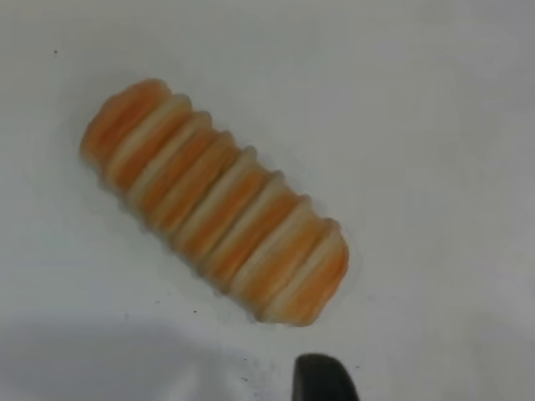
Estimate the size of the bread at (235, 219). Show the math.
True span ≈ 13.2 cm
Opposite edges: (104, 105), (328, 300)
Span in pixels = sqrt((328 - 104)^2 + (300 - 105)^2) = 297 px
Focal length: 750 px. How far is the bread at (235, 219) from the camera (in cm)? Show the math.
Distance = focal length * true span / span in pixels = 750 * 13.2 / 297 = 33.3 cm
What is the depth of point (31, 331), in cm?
35.0
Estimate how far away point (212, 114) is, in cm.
38.5
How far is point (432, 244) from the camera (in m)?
0.382
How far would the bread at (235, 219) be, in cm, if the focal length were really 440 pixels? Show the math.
Distance = focal length * true span / span in pixels = 440 * 13.2 / 297 = 19.6 cm
